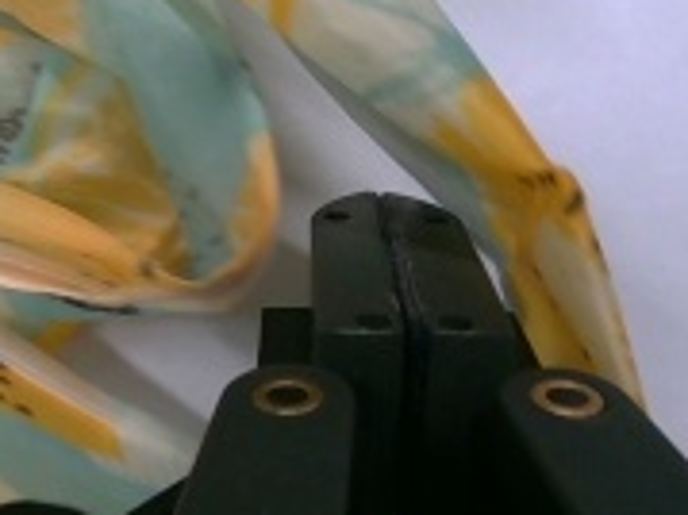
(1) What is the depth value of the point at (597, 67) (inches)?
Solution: Around 5.2 in.
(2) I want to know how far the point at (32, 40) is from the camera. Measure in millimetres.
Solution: Roughly 121 mm.
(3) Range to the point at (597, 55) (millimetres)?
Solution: That's 132 mm.
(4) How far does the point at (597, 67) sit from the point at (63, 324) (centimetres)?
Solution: It comes to 8.9 cm.
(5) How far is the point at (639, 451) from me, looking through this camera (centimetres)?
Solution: 6.6 cm or so.
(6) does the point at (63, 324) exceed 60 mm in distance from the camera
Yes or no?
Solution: Yes
